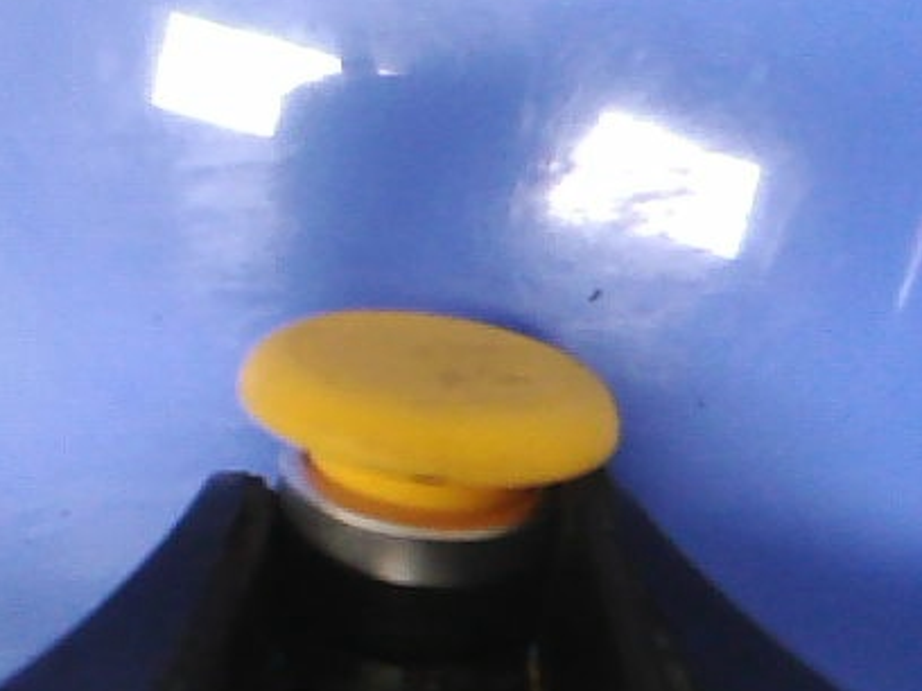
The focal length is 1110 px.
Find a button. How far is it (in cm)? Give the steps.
Pixel: (428, 425)
Opposite edges: (241, 384), (610, 451)
Apparent span = sqrt((610 - 241)^2 + (451 - 384)^2) = 375 px
Physical span ≈ 4.0 cm
Distance = focal length * physical span / apparent span = 1110 * 4.0 / 375 = 11.8 cm
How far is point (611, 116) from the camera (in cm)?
13.4
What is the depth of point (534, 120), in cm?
13.5
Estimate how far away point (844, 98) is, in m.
0.133
